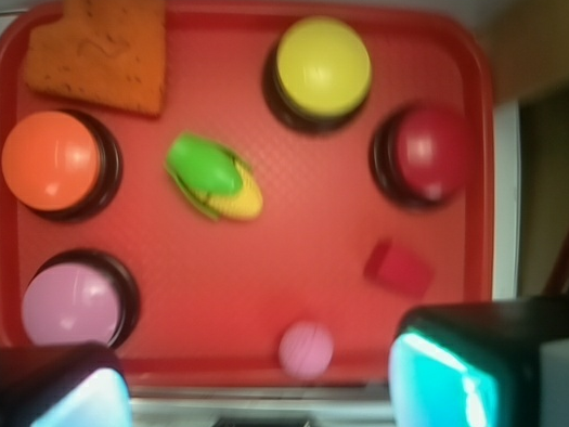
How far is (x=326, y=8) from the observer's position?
0.976ft

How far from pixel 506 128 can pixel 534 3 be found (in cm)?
11.0

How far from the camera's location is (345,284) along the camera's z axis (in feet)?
0.987

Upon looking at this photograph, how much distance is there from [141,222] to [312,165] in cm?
14.6

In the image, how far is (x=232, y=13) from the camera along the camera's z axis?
286mm

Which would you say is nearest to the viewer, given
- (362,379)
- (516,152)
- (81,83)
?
(81,83)

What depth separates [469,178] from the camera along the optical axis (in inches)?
11.44

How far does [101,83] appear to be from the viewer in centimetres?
25.1

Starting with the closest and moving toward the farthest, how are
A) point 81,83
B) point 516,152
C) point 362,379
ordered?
point 81,83 → point 362,379 → point 516,152

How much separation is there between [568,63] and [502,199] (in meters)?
0.129

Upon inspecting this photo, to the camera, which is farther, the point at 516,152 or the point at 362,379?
the point at 516,152

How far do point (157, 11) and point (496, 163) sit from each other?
316 mm

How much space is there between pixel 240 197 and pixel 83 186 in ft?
0.360

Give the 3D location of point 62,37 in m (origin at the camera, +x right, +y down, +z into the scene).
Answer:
(-0.157, -0.126, 0.241)

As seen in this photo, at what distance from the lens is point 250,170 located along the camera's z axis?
28.2 cm

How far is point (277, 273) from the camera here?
29.2 centimetres

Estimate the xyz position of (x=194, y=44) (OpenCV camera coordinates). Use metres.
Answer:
(-0.073, -0.138, 0.290)

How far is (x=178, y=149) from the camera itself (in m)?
0.242

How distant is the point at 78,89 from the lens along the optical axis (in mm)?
251

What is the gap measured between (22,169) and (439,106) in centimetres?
31.1

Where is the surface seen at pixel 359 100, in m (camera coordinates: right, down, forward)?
(0.056, -0.085, 0.276)

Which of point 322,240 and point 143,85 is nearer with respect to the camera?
point 143,85
